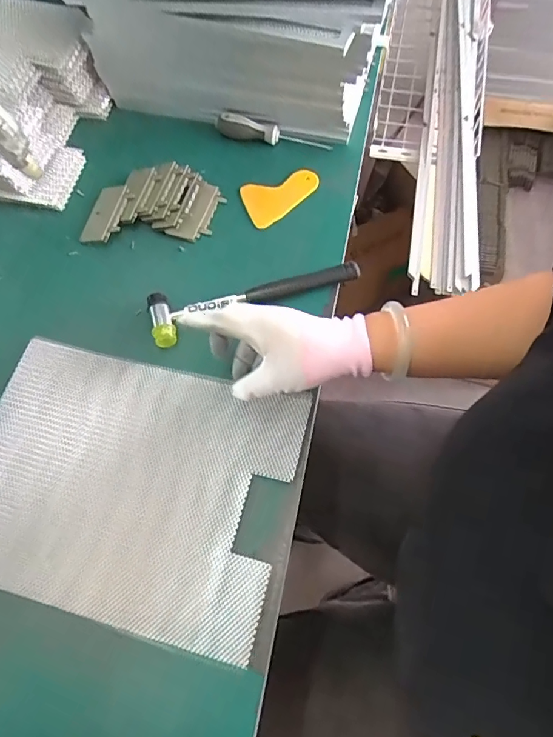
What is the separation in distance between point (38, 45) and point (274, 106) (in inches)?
12.01

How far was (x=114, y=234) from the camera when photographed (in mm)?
585

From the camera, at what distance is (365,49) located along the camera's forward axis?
0.512 meters

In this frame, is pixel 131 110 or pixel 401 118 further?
pixel 401 118

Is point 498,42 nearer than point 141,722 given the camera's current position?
No

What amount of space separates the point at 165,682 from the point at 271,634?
0.136 meters

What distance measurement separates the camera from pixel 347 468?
0.622 meters

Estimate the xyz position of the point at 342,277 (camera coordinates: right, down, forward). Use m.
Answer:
(0.077, -0.106, 0.552)

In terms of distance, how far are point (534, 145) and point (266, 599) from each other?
3.713 feet

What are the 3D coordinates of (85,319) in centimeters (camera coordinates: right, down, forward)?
(-22.3, -5.8, 55.4)

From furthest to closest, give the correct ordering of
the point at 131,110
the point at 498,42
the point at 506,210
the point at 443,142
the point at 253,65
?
the point at 498,42 → the point at 506,210 → the point at 443,142 → the point at 131,110 → the point at 253,65

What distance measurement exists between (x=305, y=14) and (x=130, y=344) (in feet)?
1.266

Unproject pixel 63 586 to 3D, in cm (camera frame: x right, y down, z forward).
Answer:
(-20.1, 20.6, 44.8)

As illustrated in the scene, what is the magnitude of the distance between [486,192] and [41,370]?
0.982m

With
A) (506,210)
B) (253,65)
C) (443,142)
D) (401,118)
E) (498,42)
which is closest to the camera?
(253,65)

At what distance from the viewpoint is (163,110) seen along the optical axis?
2.208ft

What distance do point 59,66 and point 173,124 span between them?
0.495ft

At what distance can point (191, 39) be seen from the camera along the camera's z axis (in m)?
0.533

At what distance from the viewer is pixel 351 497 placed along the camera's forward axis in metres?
0.626

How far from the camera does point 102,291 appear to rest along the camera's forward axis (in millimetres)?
566

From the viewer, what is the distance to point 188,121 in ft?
2.128

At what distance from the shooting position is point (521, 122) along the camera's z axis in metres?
1.082

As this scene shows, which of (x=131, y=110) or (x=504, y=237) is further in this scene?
(x=504, y=237)
